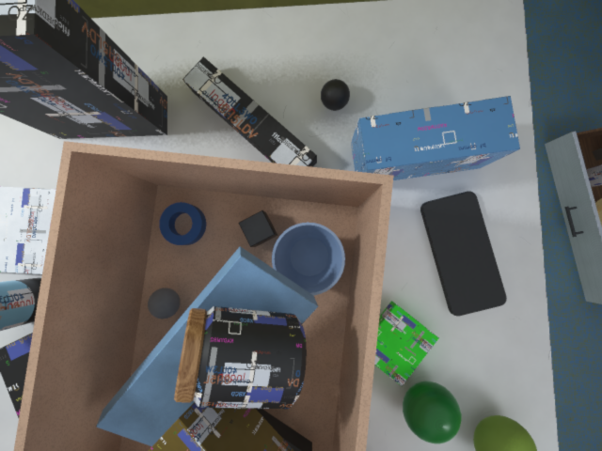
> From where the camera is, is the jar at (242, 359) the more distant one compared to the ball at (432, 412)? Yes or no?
No
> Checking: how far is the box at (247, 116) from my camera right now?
~43.3 cm
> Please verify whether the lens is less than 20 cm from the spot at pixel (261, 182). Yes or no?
No
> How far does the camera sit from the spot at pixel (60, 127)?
~43.7 cm
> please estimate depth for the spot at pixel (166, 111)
~47.4 cm
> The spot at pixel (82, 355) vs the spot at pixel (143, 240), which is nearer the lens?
The spot at pixel (82, 355)
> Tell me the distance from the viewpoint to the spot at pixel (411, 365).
~41.6 cm
